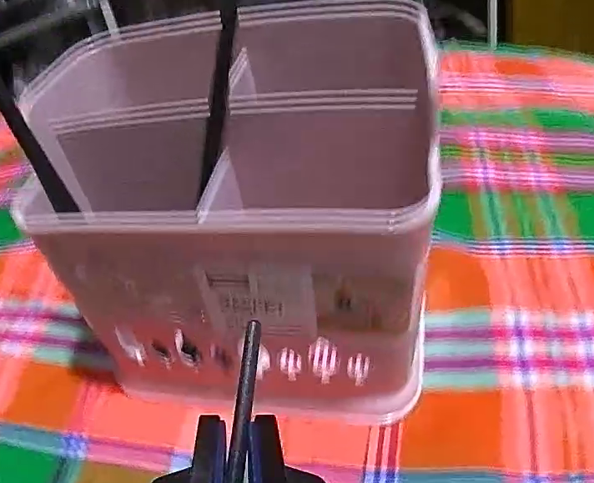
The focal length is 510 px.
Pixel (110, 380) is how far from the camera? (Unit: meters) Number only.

0.237

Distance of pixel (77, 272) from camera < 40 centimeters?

Yes.

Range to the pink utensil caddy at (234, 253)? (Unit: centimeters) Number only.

15.4

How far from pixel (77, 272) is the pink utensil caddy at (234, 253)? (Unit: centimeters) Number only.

6.7

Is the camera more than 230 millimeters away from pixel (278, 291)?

No.

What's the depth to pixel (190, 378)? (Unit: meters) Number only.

0.217

